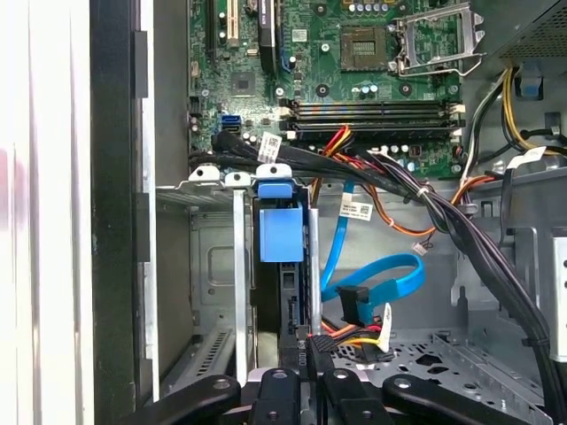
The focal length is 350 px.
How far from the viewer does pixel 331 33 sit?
0.318 metres

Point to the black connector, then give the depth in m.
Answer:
(302, 343), 0.172 m

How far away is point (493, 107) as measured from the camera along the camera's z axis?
12.64 inches

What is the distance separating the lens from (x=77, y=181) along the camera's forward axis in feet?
1.093

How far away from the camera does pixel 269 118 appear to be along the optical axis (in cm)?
31.5

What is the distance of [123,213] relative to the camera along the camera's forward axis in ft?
0.509

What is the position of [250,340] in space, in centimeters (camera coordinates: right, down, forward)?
(-1.6, 6.2, 17.6)

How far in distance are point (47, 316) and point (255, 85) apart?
0.959 feet

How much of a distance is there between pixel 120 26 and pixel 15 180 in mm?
258

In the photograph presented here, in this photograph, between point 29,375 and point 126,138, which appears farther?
point 29,375

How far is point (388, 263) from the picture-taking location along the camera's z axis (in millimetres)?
205

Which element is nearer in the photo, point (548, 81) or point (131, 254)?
point (131, 254)

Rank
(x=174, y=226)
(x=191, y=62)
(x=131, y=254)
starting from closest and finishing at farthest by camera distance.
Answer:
(x=131, y=254)
(x=174, y=226)
(x=191, y=62)

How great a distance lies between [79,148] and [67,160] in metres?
0.016

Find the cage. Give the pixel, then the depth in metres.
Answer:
(237, 266), 0.175 metres

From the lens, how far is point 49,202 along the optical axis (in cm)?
33.3

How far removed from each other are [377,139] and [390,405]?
24.1 cm

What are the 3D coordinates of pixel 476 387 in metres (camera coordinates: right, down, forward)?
(0.129, 0.113, 0.229)

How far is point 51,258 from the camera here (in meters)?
0.332
